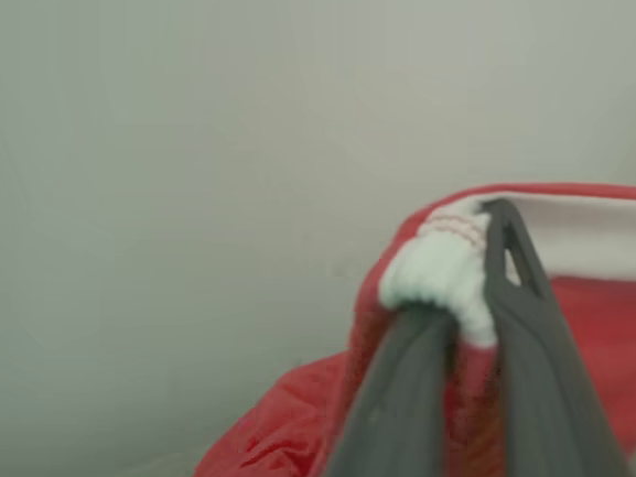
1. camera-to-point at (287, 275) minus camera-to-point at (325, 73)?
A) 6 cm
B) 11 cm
A
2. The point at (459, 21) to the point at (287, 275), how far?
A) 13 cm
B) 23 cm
B
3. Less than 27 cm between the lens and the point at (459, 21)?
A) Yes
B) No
B
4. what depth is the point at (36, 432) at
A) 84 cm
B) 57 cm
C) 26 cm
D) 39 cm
D
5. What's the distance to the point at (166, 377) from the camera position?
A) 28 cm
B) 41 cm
B
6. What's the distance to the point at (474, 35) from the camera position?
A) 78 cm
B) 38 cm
B
